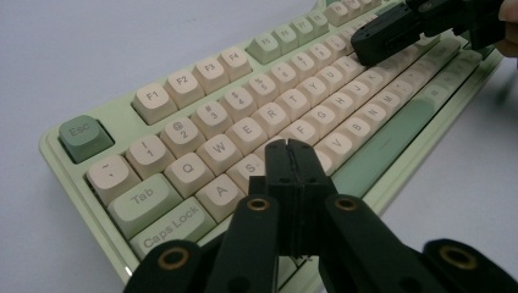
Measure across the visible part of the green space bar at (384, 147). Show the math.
Real size: about 1.6 cm
Endpoints: (374, 137), (395, 157)
Size in pixels = sqrt((395 - 374)^2 + (157 - 137)^2) = 29 px
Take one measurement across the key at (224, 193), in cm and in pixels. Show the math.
Real size: about 1.6 cm
Endpoints: (207, 208), (235, 185)
Size in pixels = sqrt((235 - 207)^2 + (208 - 185)^2) = 36 px
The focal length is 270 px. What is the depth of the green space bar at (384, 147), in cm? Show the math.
Distance = focal length * real size / size in pixels = 270 * 1.6 / 29 = 14.9 cm
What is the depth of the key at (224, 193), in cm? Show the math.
Distance = focal length * real size / size in pixels = 270 * 1.6 / 36 = 12.0 cm
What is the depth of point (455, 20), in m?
0.161
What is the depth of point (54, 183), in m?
0.148
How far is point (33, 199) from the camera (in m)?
0.141
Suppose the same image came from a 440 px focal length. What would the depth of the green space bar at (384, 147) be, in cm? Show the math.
Distance = focal length * real size / size in pixels = 440 * 1.6 / 29 = 24.3 cm
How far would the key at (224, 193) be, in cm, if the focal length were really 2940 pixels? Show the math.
Distance = focal length * real size / size in pixels = 2940 * 1.6 / 36 = 130.7 cm
